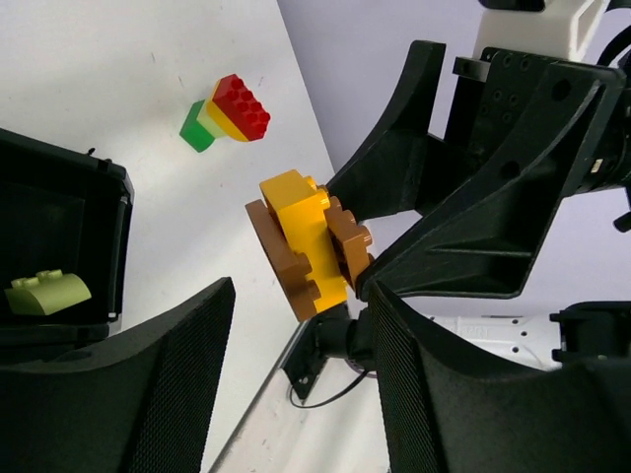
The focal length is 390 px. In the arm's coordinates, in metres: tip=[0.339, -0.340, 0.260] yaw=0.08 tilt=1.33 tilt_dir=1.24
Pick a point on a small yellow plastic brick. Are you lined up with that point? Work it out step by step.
Small yellow plastic brick: at (299, 204)
Spot straight below the gripper: (47, 297)
Error right in the picture ≈ 0.003 m
Error up in the picture ≈ 0.034 m
Picture right, in the arm's axes = (cos(yaw), sin(yaw)) = (cos(0.08), sin(0.08)) = (0.997, 0.080)
Picture up, in the arm's axes = (-sin(yaw), cos(yaw)) = (-0.080, 0.997)
Move = error right × picture right + error up × picture up = 0.003 × (0.997, 0.080) + 0.034 × (-0.080, 0.997) = (0.000, 0.034) m
Goal = tip + move = (0.339, -0.340) + (0.000, 0.034) = (0.339, -0.306) m
Distance to move = √(0.000² + 0.034²) = 0.034 m
Lined up (within 0.02 m)? 0.034 ≥ 0.02, so no
